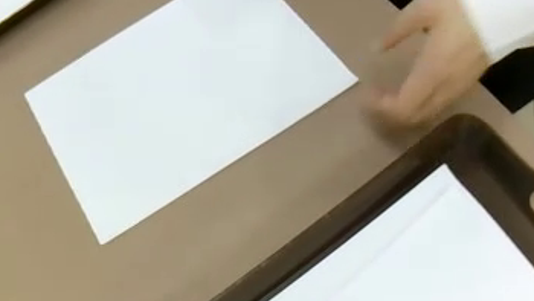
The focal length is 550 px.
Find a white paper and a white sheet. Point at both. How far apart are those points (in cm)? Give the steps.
White paper: at (223, 67), depth ≈ 55.6 cm
White sheet: at (434, 278), depth ≈ 43.8 cm
Difference across the image ≈ 26.6 cm
Depth difference = 55.6 − 43.8 = 11.8 cm
Straight-line distance = √(difference across the image² + depth difference²) = √(26.6² + 11.8²) = 29.1 cm
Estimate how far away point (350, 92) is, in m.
0.522
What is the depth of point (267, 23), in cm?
56.8
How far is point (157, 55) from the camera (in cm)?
57.5
